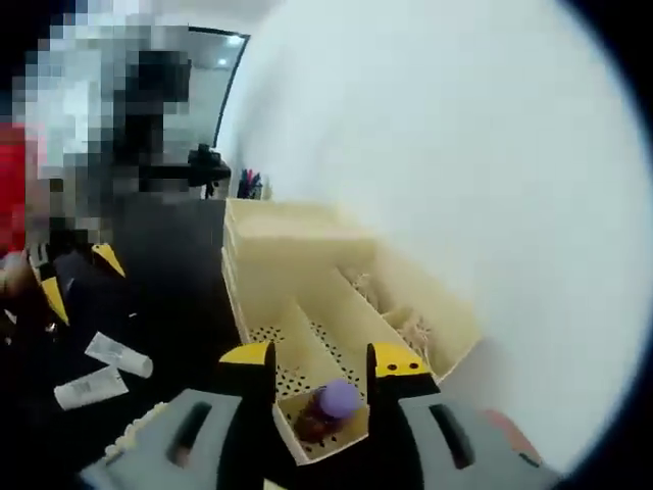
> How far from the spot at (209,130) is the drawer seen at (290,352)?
256.9 cm
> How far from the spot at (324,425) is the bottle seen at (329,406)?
2.6 cm
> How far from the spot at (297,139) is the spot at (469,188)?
49.6 cm
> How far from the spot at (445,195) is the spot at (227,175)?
137.1 cm
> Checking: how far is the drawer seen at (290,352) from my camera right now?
About 25.7 cm from the camera.
